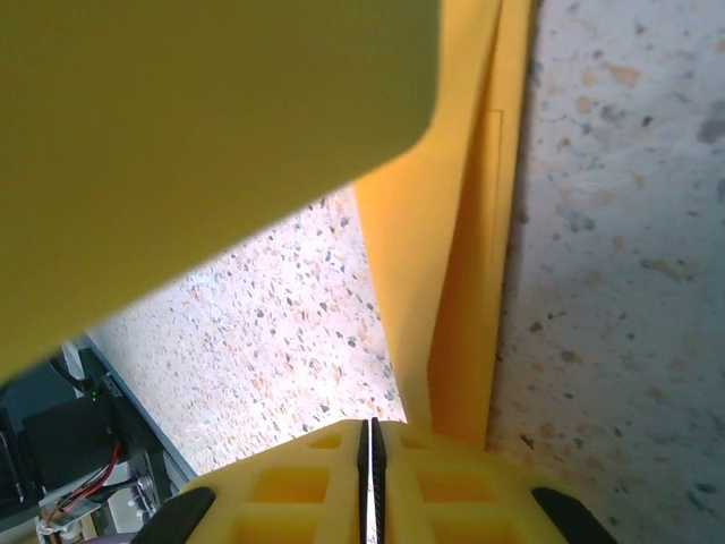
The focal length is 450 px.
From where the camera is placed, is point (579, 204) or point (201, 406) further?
point (201, 406)

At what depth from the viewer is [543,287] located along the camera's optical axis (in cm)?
7.0

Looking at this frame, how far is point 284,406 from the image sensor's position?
0.491ft

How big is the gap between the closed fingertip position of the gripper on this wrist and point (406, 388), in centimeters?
1.3

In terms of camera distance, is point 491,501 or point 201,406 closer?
point 491,501

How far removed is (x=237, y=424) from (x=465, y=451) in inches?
5.45

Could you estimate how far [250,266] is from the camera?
14.2 centimetres

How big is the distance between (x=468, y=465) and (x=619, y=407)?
0.024 m

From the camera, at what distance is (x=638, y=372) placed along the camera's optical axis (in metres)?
0.063

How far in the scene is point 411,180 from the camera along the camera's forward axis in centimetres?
7.9

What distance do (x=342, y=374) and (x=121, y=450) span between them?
0.340 m

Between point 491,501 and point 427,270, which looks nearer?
point 491,501

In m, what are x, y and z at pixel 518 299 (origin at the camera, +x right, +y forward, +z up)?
(0.026, 0.074, -0.004)

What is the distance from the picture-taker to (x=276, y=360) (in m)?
0.145

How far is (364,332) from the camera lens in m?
0.107

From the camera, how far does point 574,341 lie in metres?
0.069

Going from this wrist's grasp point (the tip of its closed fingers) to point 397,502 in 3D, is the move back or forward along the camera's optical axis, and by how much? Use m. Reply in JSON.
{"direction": "back", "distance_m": 0.034}

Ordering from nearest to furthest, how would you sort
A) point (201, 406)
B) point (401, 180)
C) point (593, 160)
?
point (593, 160)
point (401, 180)
point (201, 406)

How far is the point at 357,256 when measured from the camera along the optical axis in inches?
4.01

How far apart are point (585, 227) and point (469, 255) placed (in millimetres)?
19

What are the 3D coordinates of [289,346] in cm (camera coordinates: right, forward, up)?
(-2.3, 13.6, -2.1)

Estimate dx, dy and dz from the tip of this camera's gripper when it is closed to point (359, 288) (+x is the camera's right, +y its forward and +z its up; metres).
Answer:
(-0.002, 0.011, 0.032)

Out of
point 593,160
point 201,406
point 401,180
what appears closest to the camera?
point 593,160

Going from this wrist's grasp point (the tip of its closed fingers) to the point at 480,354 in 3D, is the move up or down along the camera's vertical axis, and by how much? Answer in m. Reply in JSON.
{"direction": "up", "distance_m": 0.021}

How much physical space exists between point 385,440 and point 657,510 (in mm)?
43

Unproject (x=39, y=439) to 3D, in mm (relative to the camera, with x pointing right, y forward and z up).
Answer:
(-249, 336, -124)

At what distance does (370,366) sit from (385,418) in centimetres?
1.4
